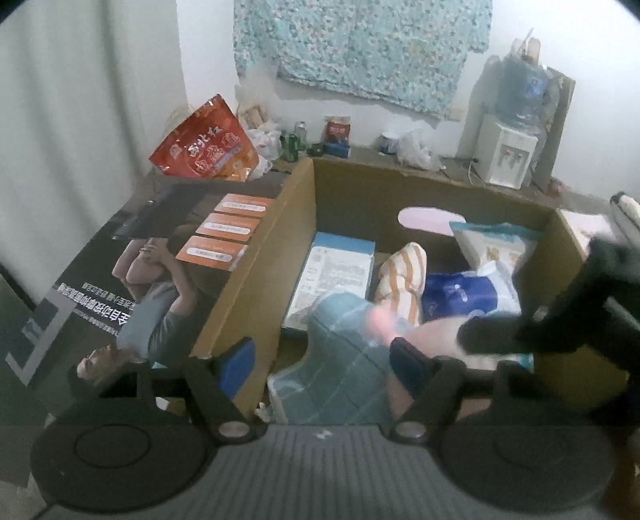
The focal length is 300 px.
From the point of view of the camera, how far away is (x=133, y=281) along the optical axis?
1.232 feet

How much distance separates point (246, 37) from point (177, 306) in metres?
1.506

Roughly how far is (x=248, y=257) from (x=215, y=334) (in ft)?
0.194

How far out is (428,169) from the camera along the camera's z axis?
1.472 metres

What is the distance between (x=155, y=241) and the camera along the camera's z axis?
0.435 metres

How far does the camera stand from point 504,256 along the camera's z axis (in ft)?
0.839

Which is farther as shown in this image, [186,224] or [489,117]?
[489,117]

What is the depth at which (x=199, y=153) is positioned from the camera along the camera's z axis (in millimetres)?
1076

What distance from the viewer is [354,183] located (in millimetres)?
294

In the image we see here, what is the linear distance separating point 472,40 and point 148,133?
163.5cm

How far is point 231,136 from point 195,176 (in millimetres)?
230

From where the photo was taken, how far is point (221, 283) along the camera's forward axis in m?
0.381

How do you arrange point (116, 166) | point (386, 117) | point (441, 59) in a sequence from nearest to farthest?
point (116, 166)
point (441, 59)
point (386, 117)

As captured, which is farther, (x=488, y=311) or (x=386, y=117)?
(x=386, y=117)

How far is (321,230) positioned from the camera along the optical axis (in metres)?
0.336

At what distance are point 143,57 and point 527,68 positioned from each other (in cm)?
169.2

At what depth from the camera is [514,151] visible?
125.9 cm

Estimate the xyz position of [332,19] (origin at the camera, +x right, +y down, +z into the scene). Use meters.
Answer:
(0.037, -1.255, 1.083)

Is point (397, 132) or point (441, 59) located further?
point (397, 132)

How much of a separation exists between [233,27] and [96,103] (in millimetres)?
815

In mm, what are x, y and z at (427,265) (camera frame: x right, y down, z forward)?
(116, -8, 323)

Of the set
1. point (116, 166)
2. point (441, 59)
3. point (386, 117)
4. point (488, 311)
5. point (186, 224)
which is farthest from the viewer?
point (386, 117)

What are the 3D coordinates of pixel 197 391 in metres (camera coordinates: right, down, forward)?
(-0.037, 0.035, 0.076)
